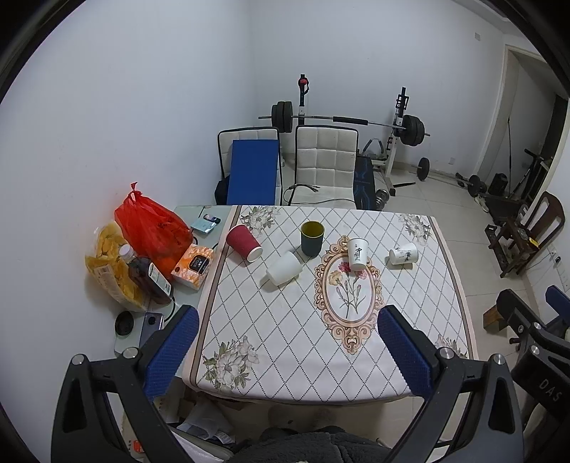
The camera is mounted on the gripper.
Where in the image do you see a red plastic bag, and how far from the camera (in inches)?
(151, 228), 24 inches

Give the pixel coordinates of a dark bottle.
(148, 280)

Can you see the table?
Yes.

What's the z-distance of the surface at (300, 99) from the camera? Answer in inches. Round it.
71 inches.

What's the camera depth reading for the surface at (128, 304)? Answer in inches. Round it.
20 inches.

